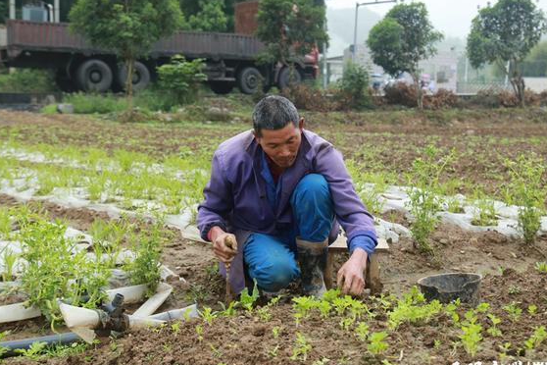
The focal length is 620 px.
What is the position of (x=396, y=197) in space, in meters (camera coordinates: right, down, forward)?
(1.04, 0.13, 5.19)

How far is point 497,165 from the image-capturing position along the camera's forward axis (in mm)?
7331

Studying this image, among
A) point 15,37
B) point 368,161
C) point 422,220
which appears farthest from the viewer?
point 15,37

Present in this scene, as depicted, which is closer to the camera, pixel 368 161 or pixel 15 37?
pixel 368 161

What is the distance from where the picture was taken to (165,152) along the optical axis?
836 cm

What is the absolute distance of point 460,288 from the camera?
281 centimetres

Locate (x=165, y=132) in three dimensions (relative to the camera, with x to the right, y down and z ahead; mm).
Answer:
(-2027, -928, 11629)

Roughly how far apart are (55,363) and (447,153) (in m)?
7.22

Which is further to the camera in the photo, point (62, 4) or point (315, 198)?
point (62, 4)

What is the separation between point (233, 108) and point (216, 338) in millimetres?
15935

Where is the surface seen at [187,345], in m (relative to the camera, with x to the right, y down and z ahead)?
(-0.30, 0.58, 2.21)

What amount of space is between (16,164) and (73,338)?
14.6 feet

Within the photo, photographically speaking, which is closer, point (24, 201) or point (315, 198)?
point (315, 198)

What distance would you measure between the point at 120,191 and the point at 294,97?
14494 millimetres

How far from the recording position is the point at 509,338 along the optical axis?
6.79 ft

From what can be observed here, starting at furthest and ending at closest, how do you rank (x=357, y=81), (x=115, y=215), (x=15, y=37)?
(x=357, y=81)
(x=15, y=37)
(x=115, y=215)

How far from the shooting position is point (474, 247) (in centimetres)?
403

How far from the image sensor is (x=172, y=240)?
3.94 metres

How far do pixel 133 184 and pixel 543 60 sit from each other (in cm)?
5995

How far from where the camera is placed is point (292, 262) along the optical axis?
9.74ft

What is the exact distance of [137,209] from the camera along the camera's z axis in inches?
164

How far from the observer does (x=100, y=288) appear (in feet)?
9.52

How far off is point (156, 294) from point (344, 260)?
124 centimetres
